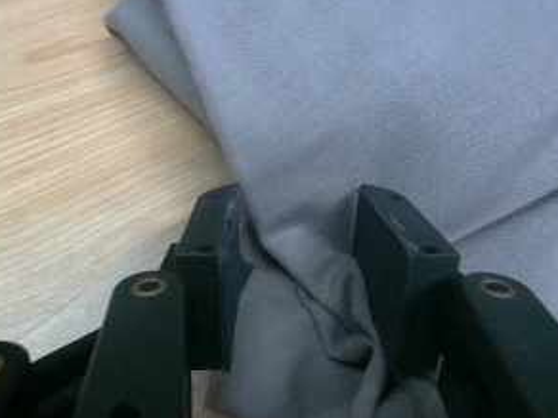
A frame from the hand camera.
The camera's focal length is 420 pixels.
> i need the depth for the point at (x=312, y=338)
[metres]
0.091 metres
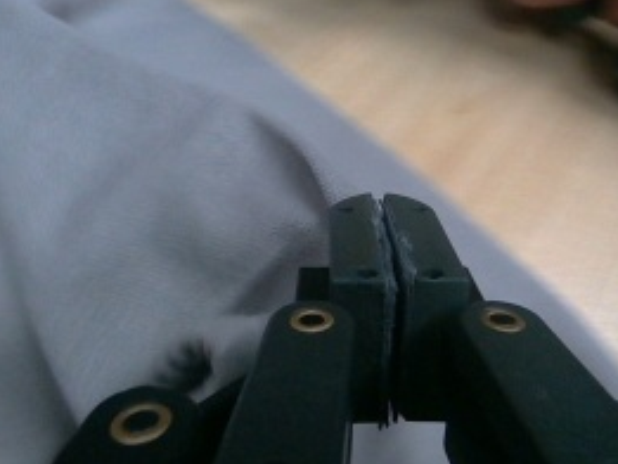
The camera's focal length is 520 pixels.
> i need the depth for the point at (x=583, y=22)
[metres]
0.236 metres
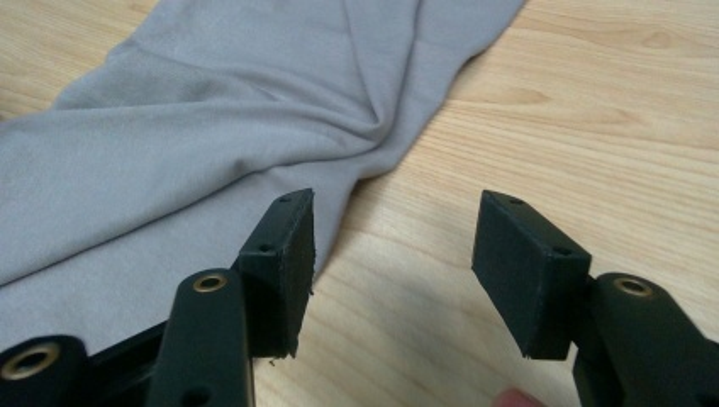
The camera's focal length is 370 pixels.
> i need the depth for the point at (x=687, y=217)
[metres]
0.133 metres
